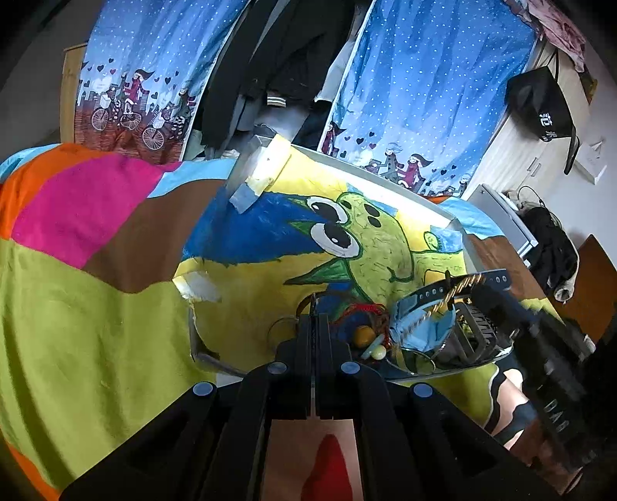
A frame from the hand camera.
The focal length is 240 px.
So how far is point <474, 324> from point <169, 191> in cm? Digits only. 36.3
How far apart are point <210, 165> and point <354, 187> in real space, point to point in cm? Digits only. 20.0
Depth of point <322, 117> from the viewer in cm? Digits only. 84.7
